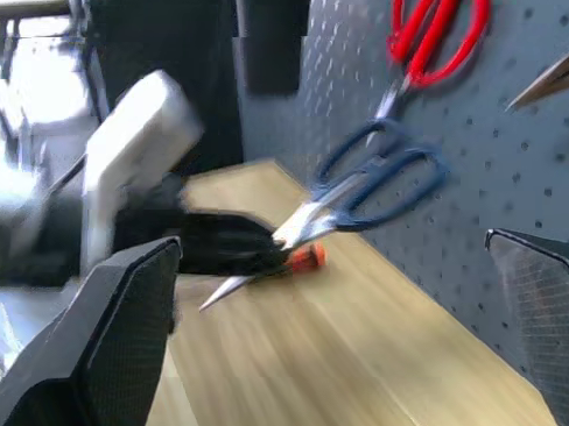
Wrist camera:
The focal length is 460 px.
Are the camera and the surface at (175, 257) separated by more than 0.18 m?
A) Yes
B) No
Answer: B
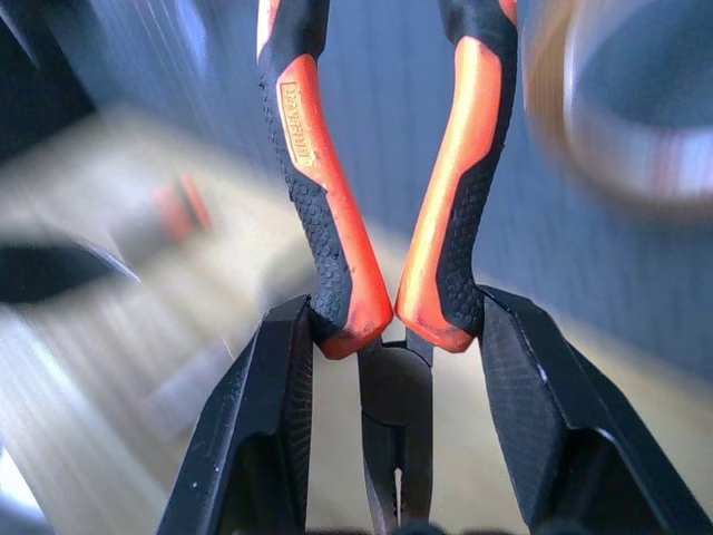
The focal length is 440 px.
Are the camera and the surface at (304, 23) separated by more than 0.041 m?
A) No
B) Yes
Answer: B
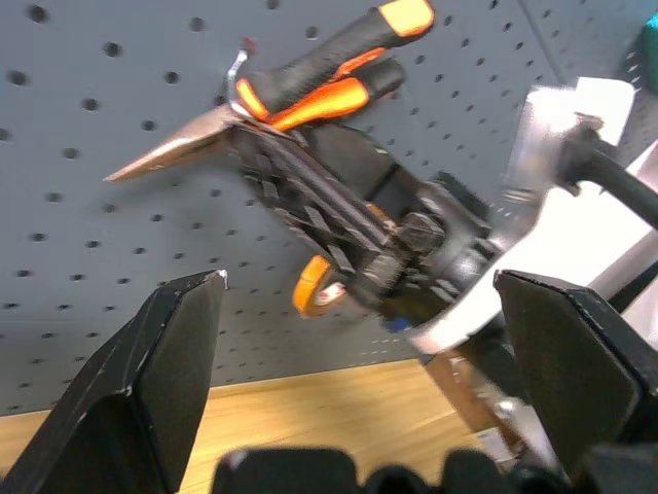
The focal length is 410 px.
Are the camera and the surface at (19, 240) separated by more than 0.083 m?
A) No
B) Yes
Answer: B
